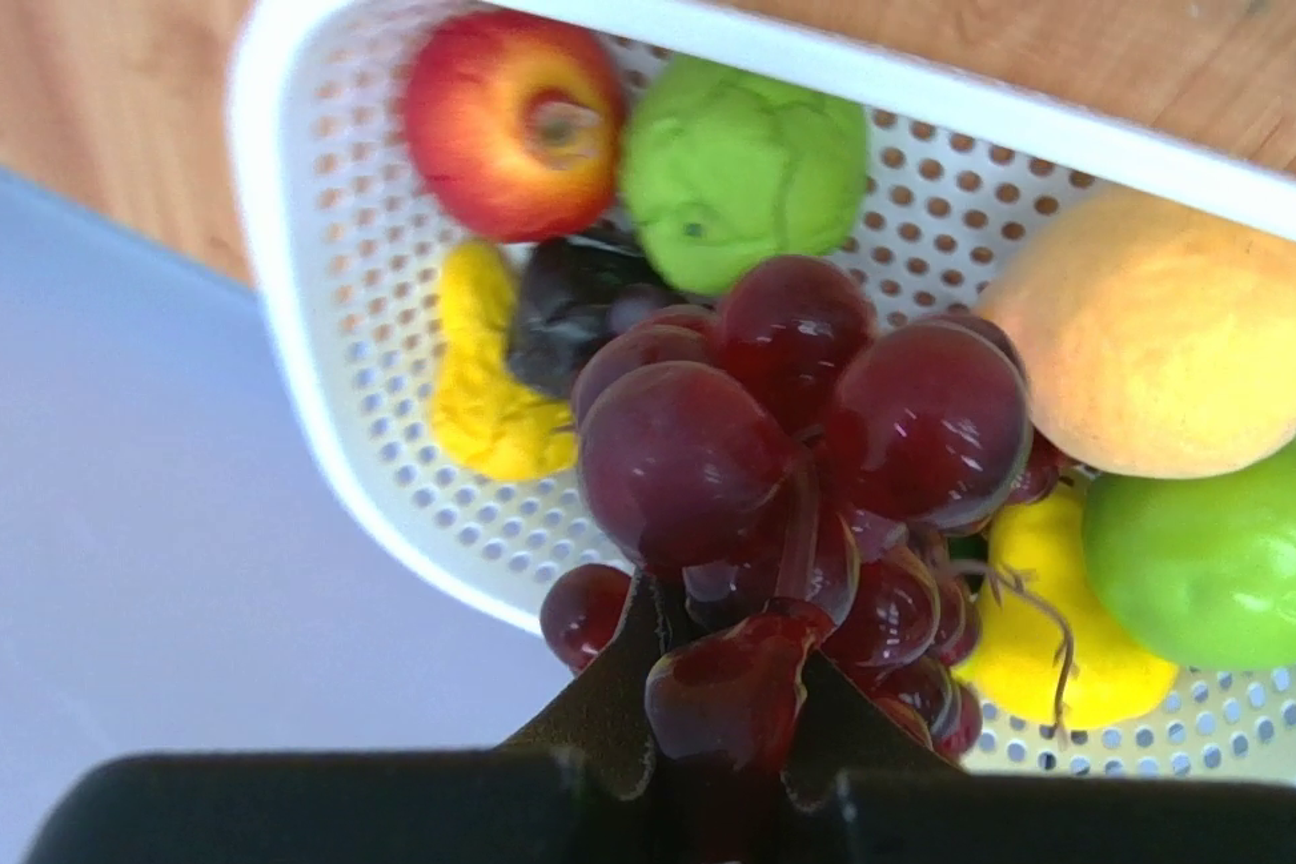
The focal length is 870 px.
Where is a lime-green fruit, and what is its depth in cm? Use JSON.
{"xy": [1242, 550], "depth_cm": 22.6}
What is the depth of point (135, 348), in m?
0.431
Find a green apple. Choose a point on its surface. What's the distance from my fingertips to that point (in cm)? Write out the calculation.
Where the fingertips would meet: pixel (724, 598), depth ≈ 14.9 cm
Green apple: pixel (745, 171), depth ≈ 21.1 cm
Ahead = object depth − fingertip depth = 21.1 − 14.9 = 6.2 cm
Right of the fingertips ≈ 0.5 cm
Down from the fingertips ≈ -9.7 cm
Straight-line distance = √(ahead² + right² + down²) = √(6.2² + 0.5² + (-9.7)²) = 11.5 cm
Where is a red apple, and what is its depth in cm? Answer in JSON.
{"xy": [512, 120], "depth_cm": 22.3}
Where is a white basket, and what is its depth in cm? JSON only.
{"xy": [365, 499], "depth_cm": 32.6}
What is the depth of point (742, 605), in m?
0.110
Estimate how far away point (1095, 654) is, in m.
0.283
